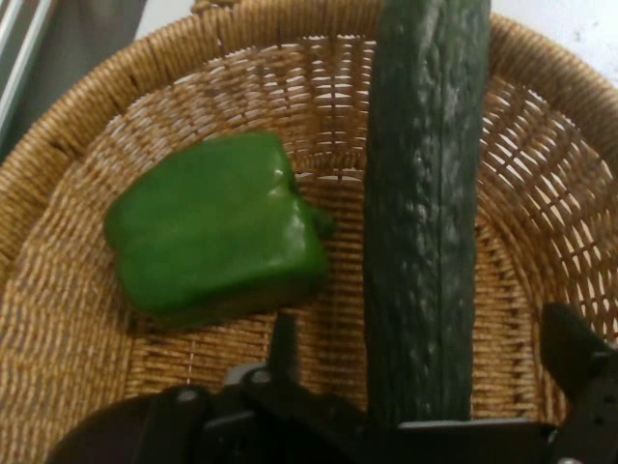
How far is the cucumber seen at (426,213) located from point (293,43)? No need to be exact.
0.12 m.
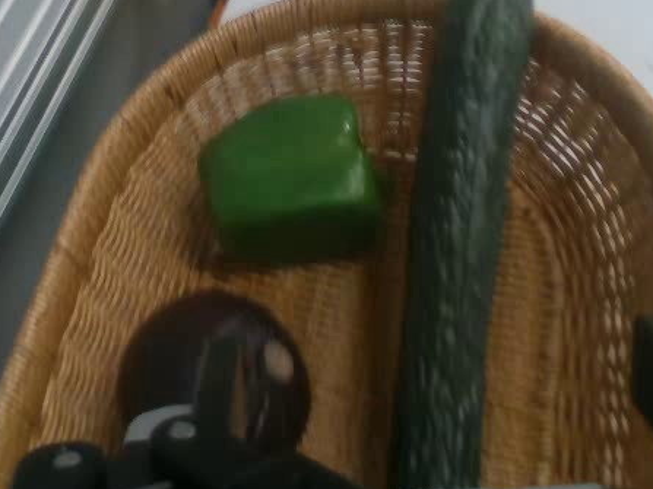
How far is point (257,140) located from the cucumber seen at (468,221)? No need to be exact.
0.11 m.
